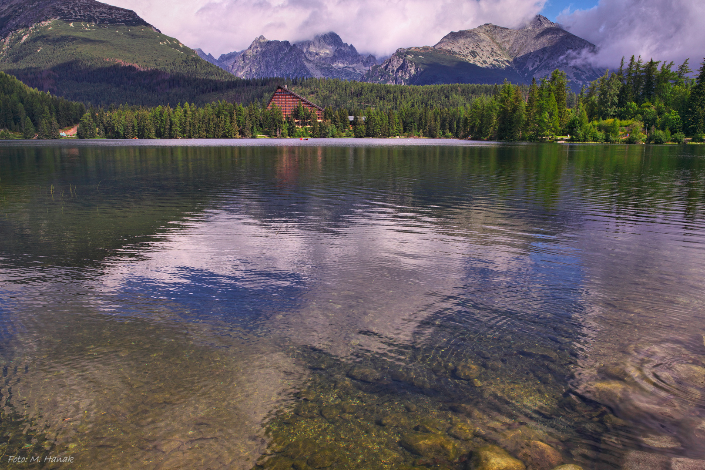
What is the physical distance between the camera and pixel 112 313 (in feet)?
32.1

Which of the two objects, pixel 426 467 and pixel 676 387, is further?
pixel 676 387

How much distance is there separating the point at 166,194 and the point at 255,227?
13.9m

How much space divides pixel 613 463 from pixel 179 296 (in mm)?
9887

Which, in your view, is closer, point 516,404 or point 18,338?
point 516,404

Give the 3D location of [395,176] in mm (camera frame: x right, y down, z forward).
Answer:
(4435, -6101, 41844)

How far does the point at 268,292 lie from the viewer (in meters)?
11.1

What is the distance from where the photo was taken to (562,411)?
6383mm

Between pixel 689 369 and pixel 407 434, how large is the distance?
5659 millimetres

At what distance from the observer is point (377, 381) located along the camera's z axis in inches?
281

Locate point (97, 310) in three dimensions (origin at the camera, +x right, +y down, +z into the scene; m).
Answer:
(-6.29, 1.85, 9.96)

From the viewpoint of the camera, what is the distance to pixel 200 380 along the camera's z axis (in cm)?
716

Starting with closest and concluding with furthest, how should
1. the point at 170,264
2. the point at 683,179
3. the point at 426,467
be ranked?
the point at 426,467 → the point at 170,264 → the point at 683,179

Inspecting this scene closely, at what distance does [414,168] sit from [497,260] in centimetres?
3709

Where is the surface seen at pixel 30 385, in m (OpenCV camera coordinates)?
(-5.55, 2.59, 6.97)

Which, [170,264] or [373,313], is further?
[170,264]

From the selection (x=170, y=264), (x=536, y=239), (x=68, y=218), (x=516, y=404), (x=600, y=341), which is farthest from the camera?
(x=68, y=218)

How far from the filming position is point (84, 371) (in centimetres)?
740

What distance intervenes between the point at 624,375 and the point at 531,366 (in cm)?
157

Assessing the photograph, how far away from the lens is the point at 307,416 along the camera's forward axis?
626cm

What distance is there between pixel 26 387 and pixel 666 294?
1465cm

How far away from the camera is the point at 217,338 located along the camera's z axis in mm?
8531

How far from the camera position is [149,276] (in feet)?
40.6
